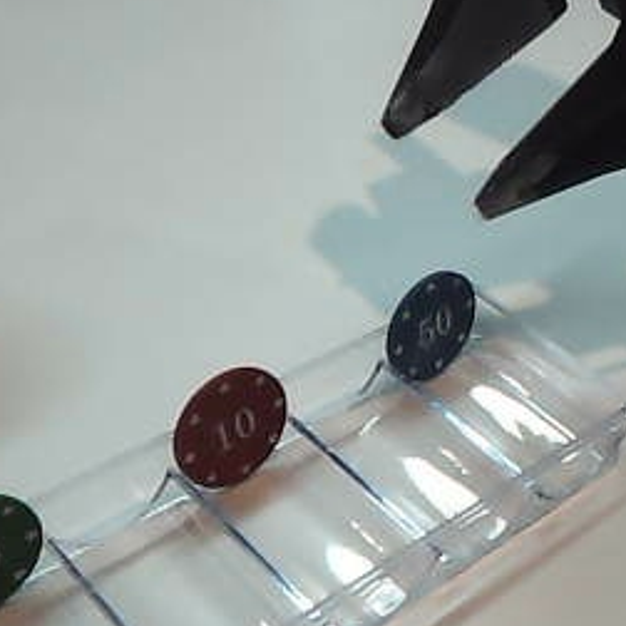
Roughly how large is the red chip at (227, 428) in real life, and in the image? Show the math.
Actual size: about 3.7 cm
Edges: (183, 473), (276, 380)
Size in pixels = sqrt((276 - 183)^2 + (473 - 380)^2) = 132 px
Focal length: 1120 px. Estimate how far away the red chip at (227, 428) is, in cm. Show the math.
Distance = focal length * actual size / size in pixels = 1120 * 3.7 / 132 = 31.4 cm
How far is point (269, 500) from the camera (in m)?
0.33
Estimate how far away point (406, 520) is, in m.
0.33
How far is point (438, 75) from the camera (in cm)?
35.0
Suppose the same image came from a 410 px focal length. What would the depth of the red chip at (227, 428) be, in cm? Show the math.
Distance = focal length * actual size / size in pixels = 410 * 3.7 / 132 = 11.5 cm
